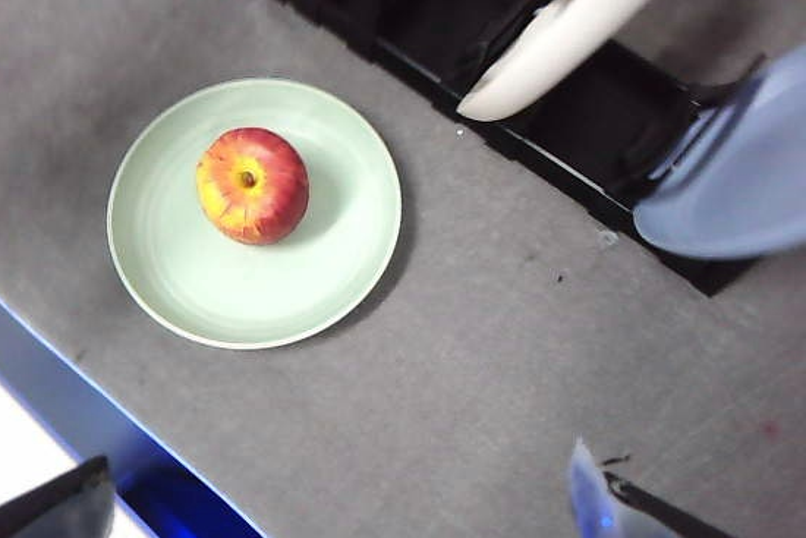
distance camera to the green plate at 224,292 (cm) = 45.5
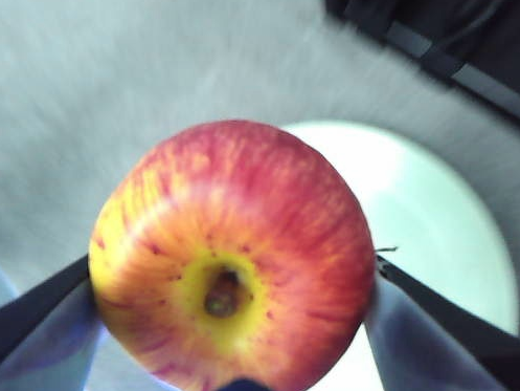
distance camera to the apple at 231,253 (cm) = 10.9
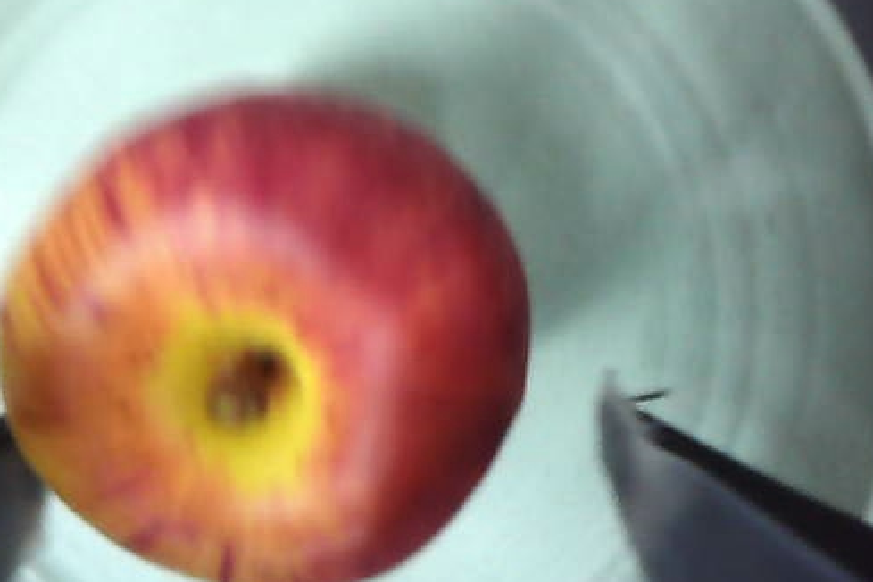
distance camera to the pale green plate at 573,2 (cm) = 14.3
